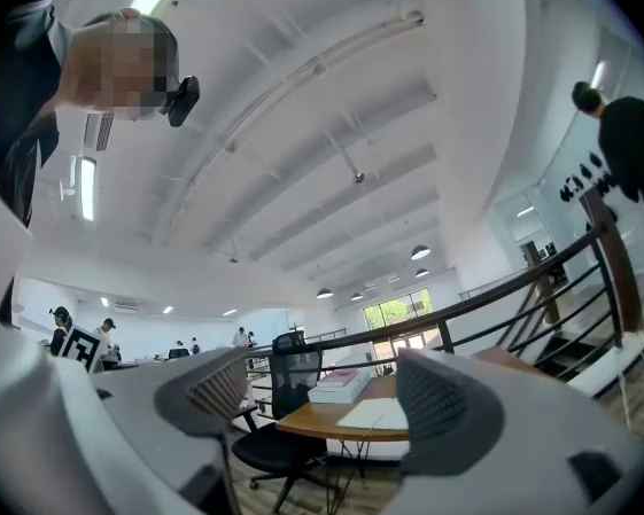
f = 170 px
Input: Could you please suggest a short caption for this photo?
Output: Gripper's view of a bright, open office
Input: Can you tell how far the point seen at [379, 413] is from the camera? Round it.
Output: 0.5 meters
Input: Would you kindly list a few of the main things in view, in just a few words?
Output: Office chair, wooden table, railing, ceiling lights, people
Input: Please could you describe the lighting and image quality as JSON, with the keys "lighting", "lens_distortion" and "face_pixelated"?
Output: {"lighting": "bright", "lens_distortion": true, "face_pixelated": true}
